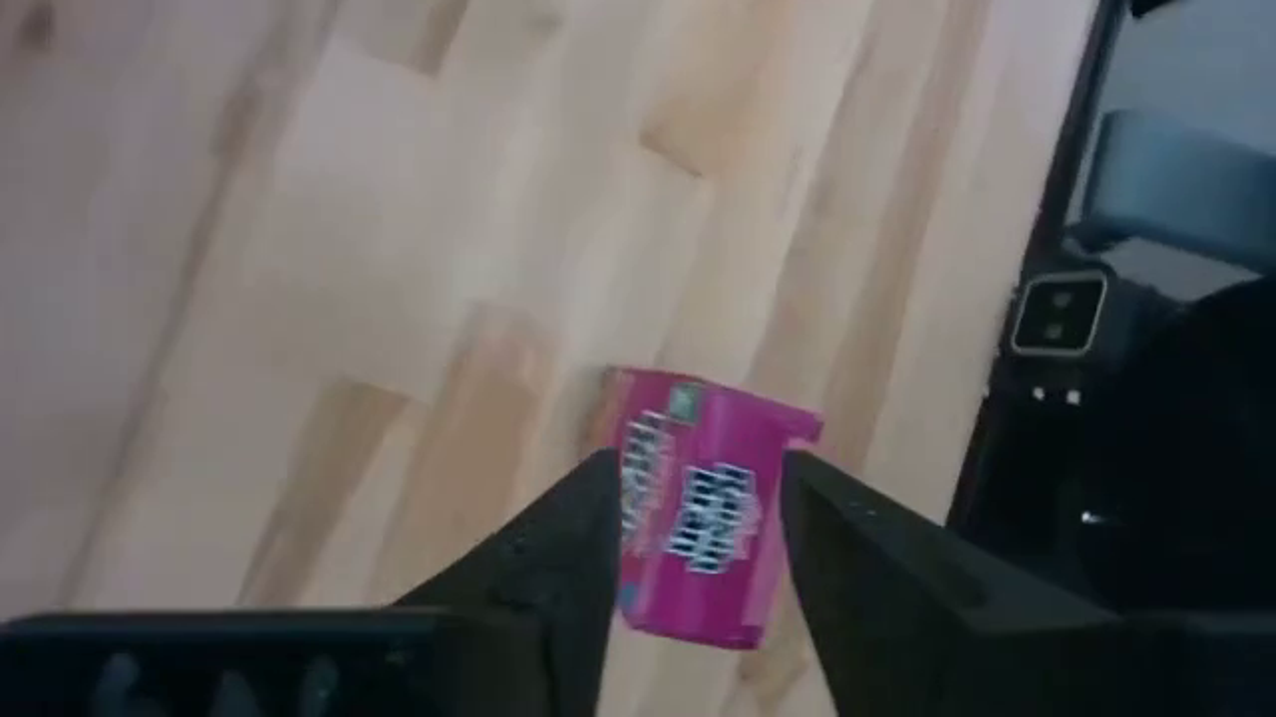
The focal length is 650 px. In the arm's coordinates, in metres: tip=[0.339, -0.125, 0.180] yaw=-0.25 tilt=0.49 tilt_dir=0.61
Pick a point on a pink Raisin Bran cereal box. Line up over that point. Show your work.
Pink Raisin Bran cereal box: pixel (702, 437)
Where the gripper would land: (531, 414)
Error right in the picture ~ 0.028 m
Error up in the picture ~ 0.000 m
Picture right, in the arm's axes = (cos(yaw), sin(yaw)) = (cos(-0.25), sin(-0.25)) = (0.969, -0.247)
Picture up, in the arm's axes = (-sin(yaw), cos(yaw)) = (0.247, 0.969)
Move = error right * picture right + error up * picture up = 0.028 * (0.969, -0.247) + 0.000 * (0.247, 0.969) = (0.027, -0.007) m
Goal = tip + move = (0.339, -0.125) + (0.027, -0.007) = (0.366, -0.132) m
Distance to move = sqrt(0.027**2 + (-0.007)**2) = 0.028 m
Lined up to begin with (within 0.02 m)? 0.028 >= 0.02, so no
